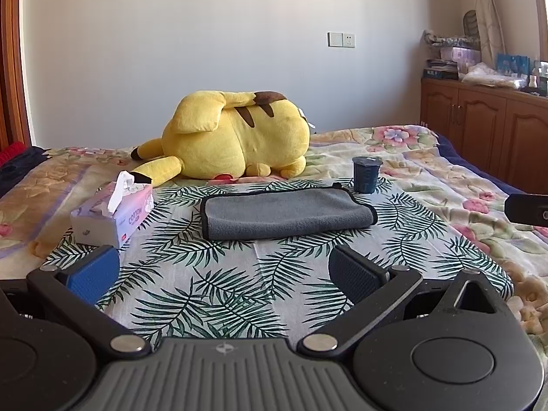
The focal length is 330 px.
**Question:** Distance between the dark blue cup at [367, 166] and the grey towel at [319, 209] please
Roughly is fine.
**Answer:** 156 mm

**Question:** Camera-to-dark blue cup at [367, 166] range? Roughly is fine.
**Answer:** 610 mm

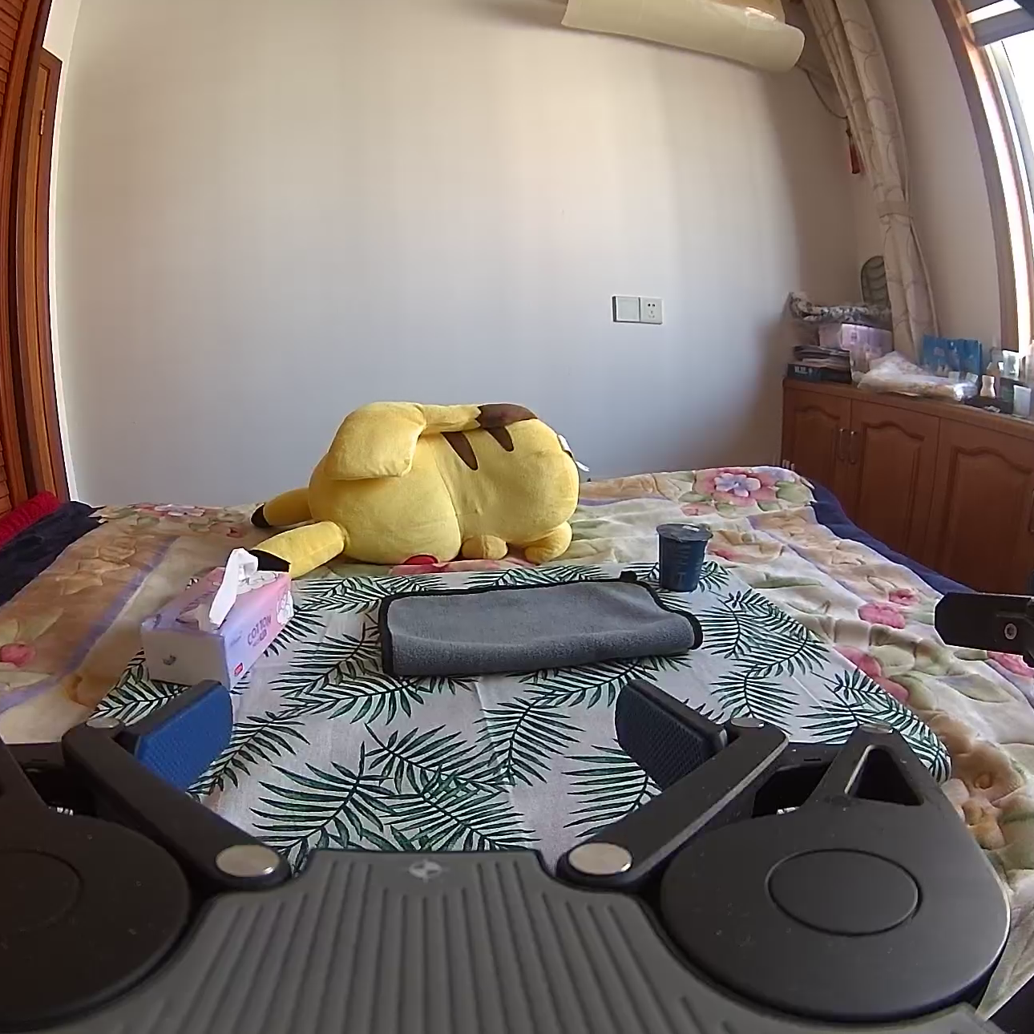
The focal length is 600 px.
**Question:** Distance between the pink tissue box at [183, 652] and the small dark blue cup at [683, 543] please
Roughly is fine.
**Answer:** 514 mm

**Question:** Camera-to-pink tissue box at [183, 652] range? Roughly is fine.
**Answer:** 455 mm

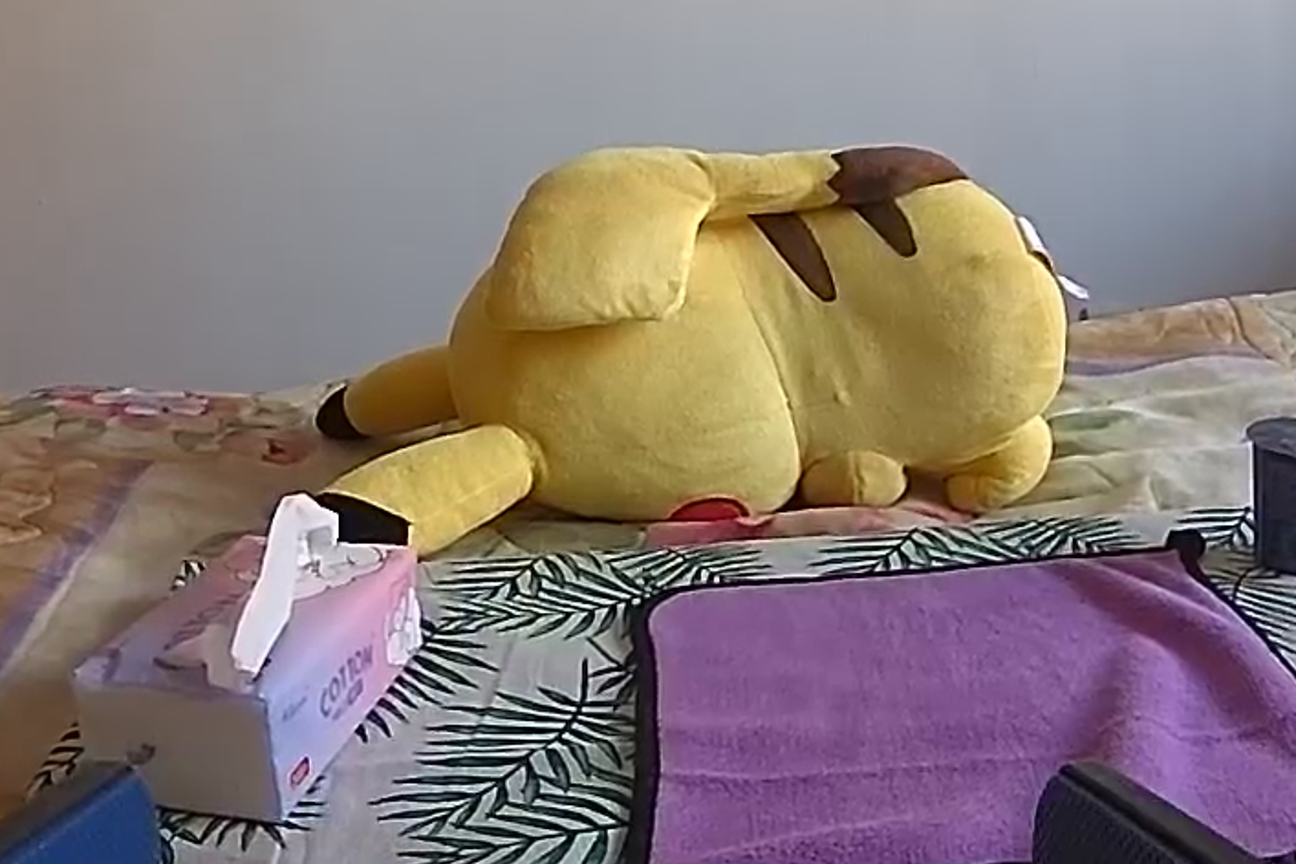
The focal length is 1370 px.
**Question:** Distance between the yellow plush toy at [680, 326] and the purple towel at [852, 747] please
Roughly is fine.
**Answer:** 333 mm

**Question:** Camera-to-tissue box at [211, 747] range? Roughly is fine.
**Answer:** 463 mm

